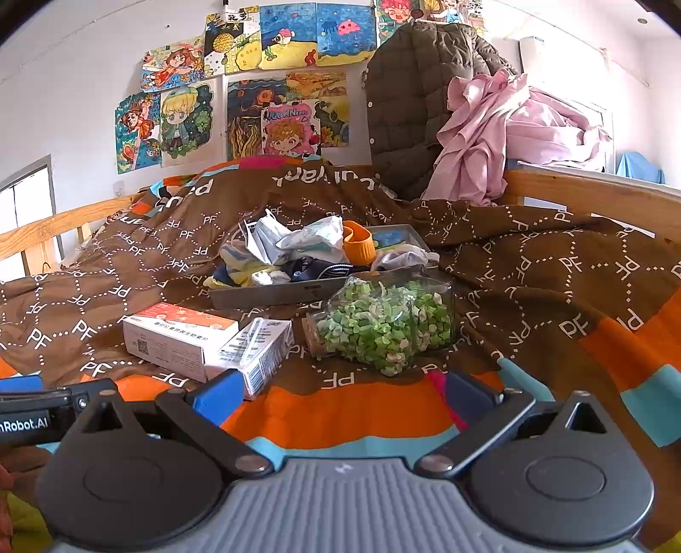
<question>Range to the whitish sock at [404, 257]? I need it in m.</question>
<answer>approx. 0.427 m</answer>
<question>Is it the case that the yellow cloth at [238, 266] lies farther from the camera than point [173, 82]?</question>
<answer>no</answer>
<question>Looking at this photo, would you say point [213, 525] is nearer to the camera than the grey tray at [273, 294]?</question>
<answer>yes</answer>
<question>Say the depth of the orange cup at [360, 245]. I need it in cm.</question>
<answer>approx. 45.6 cm</answer>
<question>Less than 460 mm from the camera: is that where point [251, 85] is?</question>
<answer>no</answer>
